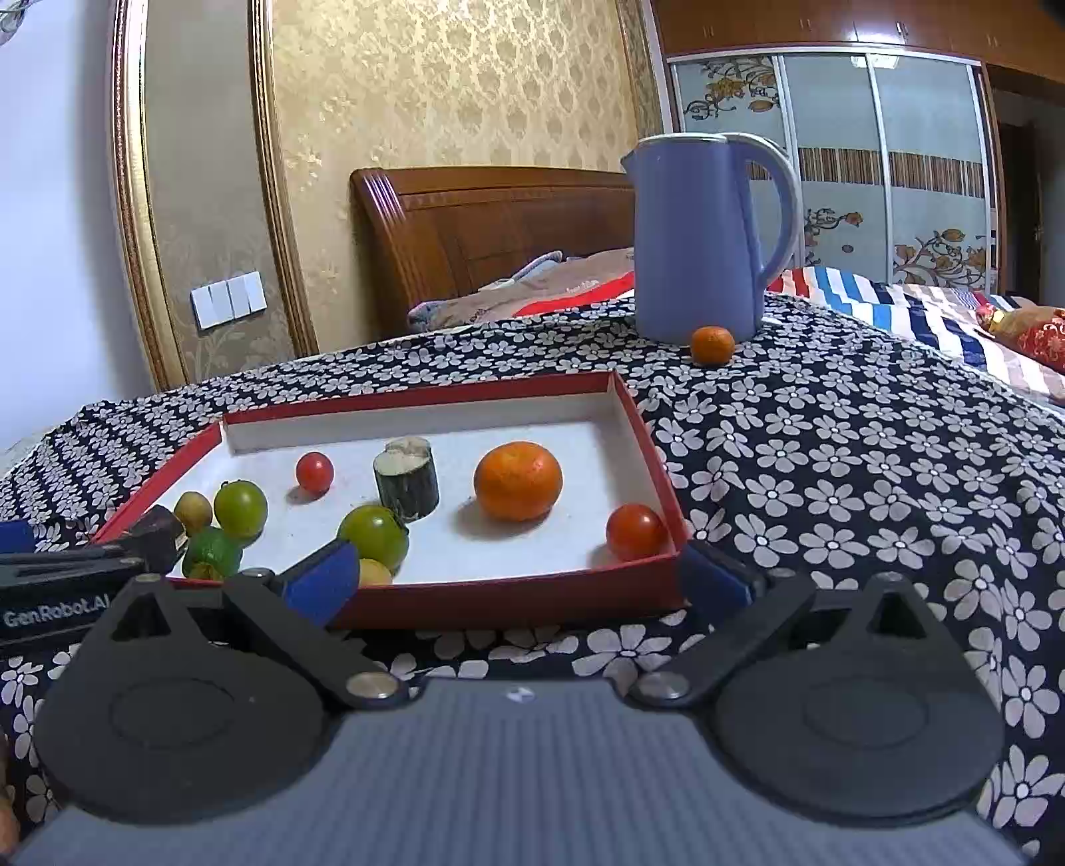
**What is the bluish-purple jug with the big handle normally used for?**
Boiling or pouring water

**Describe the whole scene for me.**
A shallow red-edged box with a white inside holds several small fruits and vegetables on a black and white floral cloth. A bluish-purple jug and a small orange fruit stand behind it. In the background are a wooden headboard, gold patterned wallpaper and a wardrobe with decorated sliding doors.

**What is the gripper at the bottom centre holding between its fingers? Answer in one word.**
Nothing

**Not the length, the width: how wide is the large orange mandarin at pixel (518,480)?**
45 mm

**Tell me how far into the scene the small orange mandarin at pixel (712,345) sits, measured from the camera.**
435 mm

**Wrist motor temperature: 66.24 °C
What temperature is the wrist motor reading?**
The wrist motor is reading 66.24 °C.

